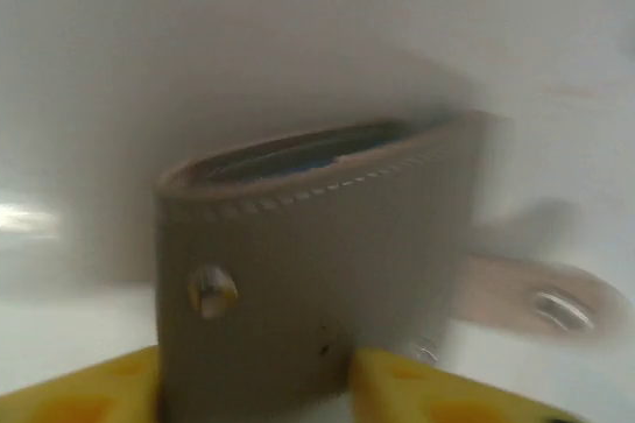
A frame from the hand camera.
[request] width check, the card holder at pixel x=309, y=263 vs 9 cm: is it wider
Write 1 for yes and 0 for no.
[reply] 0
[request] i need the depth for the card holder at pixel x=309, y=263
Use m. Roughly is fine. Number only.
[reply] 0.08
